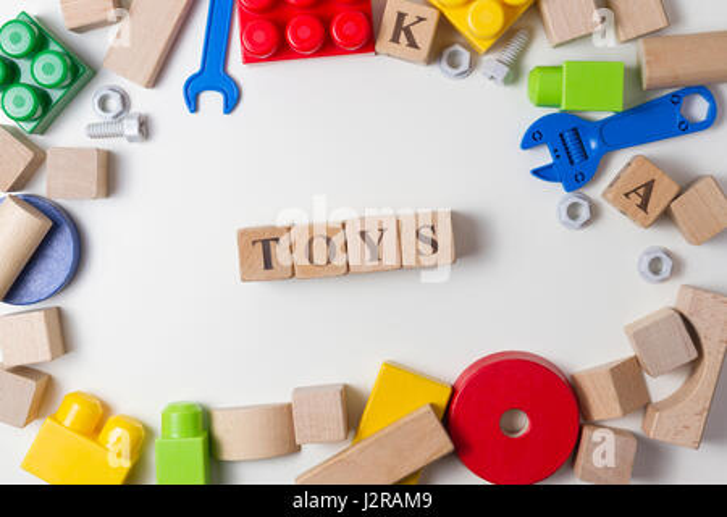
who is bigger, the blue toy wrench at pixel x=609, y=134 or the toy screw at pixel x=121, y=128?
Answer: the blue toy wrench
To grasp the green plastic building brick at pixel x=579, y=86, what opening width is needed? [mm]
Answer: about 29 millimeters
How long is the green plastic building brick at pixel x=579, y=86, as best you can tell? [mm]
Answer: about 56 millimeters
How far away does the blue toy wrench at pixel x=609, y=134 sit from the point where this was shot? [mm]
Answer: about 615 millimeters
